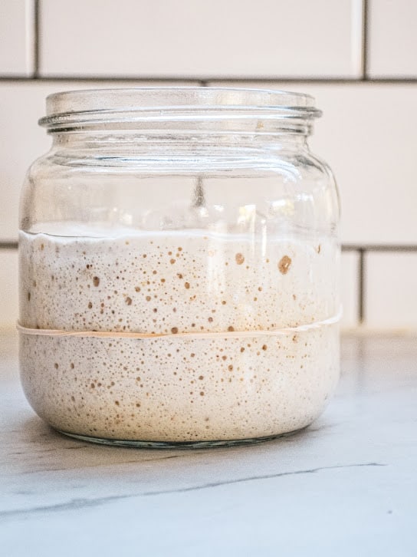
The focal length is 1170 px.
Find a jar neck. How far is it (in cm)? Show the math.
Location: (178, 141)
Endpoints: (54, 141), (307, 141)
Size in the image = 307 − 54 = 253 px
Physical size ≈ 8.9 cm
Distance = focal length × physical size / size in the image = 1170 × 8.9 / 253 = 41.2 cm
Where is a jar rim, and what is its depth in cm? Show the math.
Location: (175, 105)
Endpoints: (46, 107), (313, 103)
Size in the image = √((313 − 46)² + (107 − 103)²) = 267 px
Physical size ≈ 9.2 cm
Distance = focal length × physical size / size in the image = 1170 × 9.2 / 267 = 40.3 cm
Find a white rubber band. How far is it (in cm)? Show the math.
Location: (184, 334)
Endpoints: (21, 332), (338, 321)
Size in the image = √((338 − 21)² + (332 − 321)²) = 317 px
Physical size ≈ 10.9 cm
Distance = focal length × physical size / size in the image = 1170 × 10.9 / 317 = 40.2 cm
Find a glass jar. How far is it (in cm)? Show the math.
Location: (178, 268)
Endpoints: (175, 443), (184, 87)
Size in the image = √((184 − 175)² + (443 − 87)²) = 356 px
Physical size ≈ 12.3 cm
Distance = focal length × physical size / size in the image = 1170 × 12.3 / 356 = 40.4 cm
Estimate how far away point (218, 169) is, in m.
0.41
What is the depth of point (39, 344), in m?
0.41
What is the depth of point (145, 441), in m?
0.40
